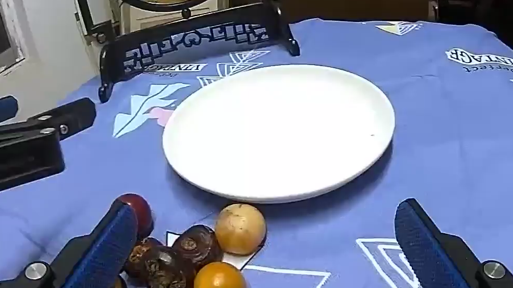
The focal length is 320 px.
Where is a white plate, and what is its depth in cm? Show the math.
Location: (275, 132)
Edges: (163, 141), (393, 127)
Apparent size = √((393 − 163)² + (141 − 127)²) = 230 px
Real size ≈ 24.4 cm
Depth = focal length × real size ÷ apparent size = 320 × 24.4 ÷ 230 = 33.9 cm
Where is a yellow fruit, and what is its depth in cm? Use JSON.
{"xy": [220, 287], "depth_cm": 18.8}
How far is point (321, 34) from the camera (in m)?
0.673
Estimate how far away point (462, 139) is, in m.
0.310
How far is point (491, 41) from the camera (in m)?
0.524
